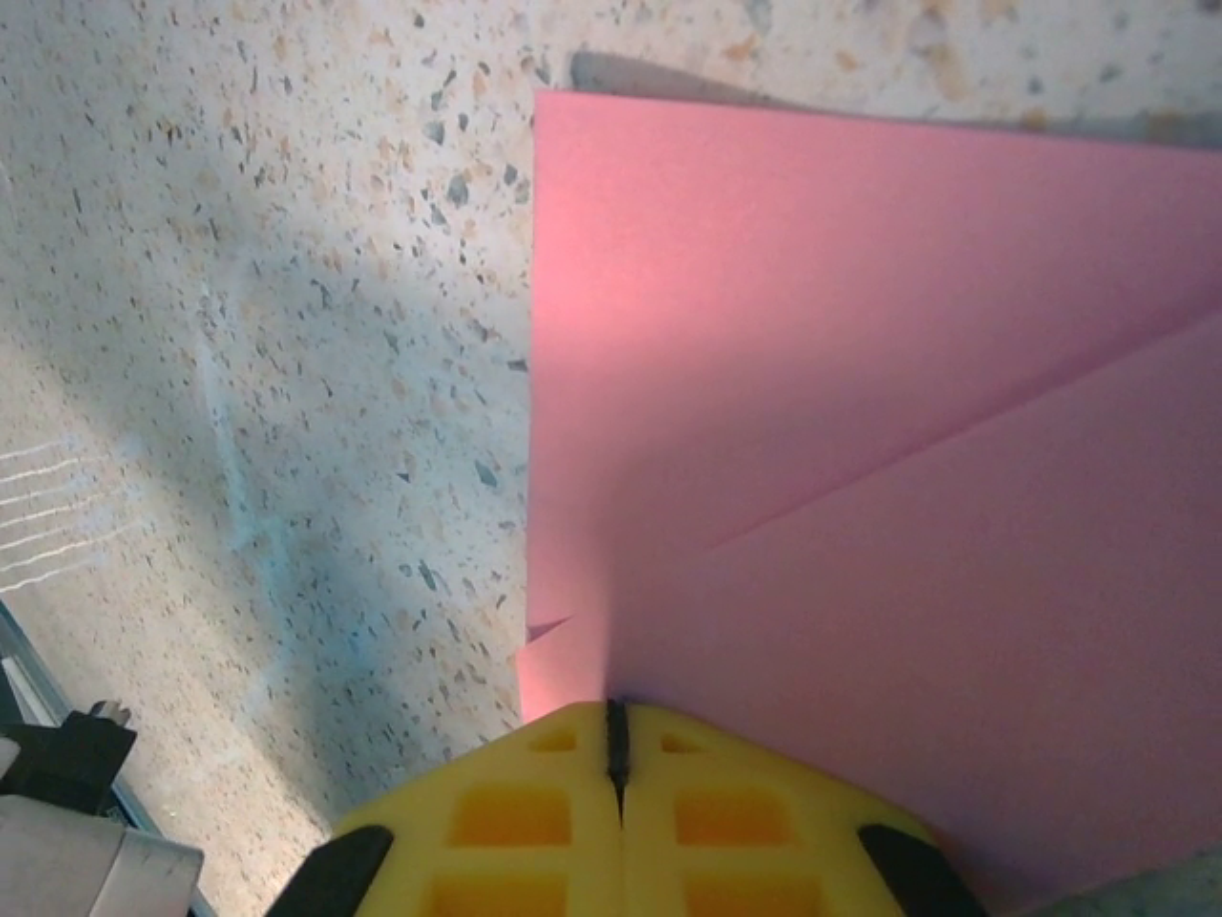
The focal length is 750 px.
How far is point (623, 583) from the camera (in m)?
0.085
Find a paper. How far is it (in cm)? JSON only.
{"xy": [875, 434], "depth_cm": 6.1}
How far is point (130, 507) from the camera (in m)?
0.221
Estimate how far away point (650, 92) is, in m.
0.066
